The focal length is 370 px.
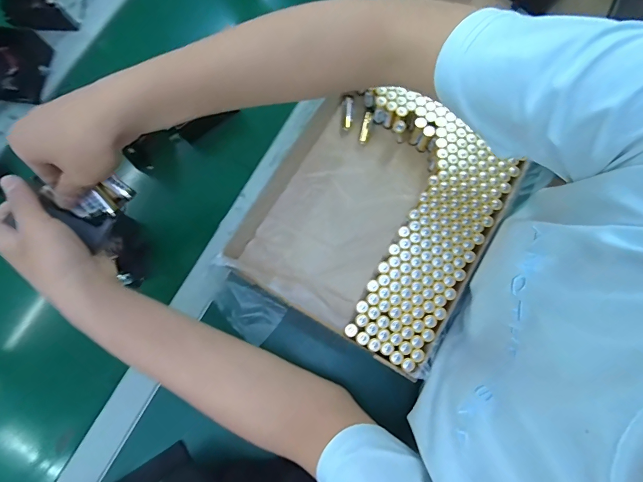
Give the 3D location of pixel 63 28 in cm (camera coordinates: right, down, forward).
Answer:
(-36.4, -30.3, 55.0)

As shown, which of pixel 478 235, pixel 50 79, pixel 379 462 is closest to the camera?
pixel 379 462

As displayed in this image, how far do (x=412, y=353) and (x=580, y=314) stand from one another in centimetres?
20.7

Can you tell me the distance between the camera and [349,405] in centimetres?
38.2

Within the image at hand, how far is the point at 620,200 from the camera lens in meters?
0.20

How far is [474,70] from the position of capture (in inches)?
9.69

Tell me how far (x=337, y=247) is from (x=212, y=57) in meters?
0.25

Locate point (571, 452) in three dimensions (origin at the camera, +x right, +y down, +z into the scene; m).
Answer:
(0.132, 0.112, 0.183)

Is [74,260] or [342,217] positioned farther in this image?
[342,217]

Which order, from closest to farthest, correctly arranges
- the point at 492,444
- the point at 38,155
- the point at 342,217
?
the point at 492,444 → the point at 38,155 → the point at 342,217

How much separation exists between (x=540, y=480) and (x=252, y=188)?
1.349 ft

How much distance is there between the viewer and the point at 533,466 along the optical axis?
0.20 metres

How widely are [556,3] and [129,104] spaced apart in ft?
1.88

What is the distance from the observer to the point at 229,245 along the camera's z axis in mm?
419

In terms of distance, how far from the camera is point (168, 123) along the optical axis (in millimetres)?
320

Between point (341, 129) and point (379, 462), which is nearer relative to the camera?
point (379, 462)

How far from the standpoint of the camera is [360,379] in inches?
17.18

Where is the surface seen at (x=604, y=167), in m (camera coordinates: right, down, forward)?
(0.175, -0.046, 0.213)

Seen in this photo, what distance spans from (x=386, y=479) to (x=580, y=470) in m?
0.15

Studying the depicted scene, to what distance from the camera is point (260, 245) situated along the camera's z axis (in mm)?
461

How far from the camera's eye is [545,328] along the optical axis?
0.23 m

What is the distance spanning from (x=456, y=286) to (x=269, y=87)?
11.04 inches
